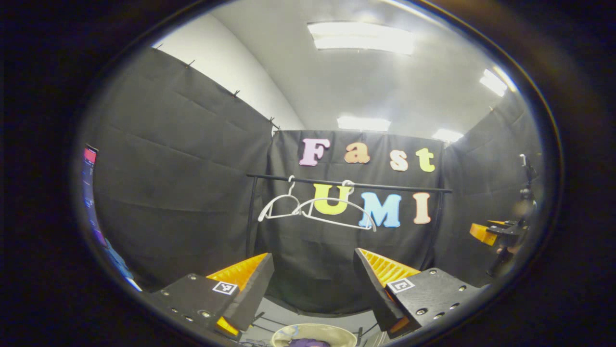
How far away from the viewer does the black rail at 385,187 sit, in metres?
about 0.628m

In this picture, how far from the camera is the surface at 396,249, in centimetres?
about 96.5cm

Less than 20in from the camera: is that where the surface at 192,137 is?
no

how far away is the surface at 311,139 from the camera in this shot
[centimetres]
about 164.0cm

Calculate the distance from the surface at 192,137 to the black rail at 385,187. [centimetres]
about 122.2cm

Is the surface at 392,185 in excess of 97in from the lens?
no

